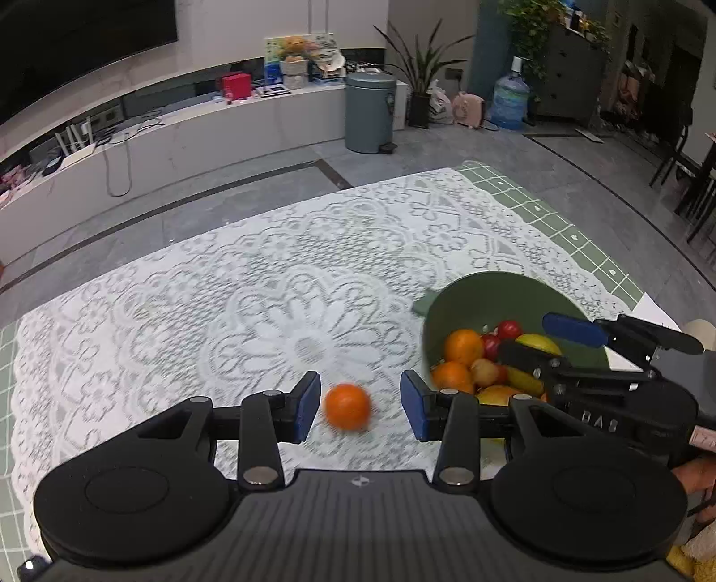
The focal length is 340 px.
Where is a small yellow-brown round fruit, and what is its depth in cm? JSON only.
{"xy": [486, 372], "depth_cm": 29.3}
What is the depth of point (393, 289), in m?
0.418
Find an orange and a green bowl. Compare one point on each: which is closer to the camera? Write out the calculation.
Orange: at (347, 403), depth ≈ 27.7 cm
Green bowl: at (478, 300), depth ≈ 34.4 cm
Comparison: 27.7 < 34.4
Closer: orange
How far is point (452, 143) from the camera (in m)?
1.771
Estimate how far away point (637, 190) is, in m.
1.738
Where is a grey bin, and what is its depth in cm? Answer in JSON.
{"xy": [369, 92], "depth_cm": 134.6}
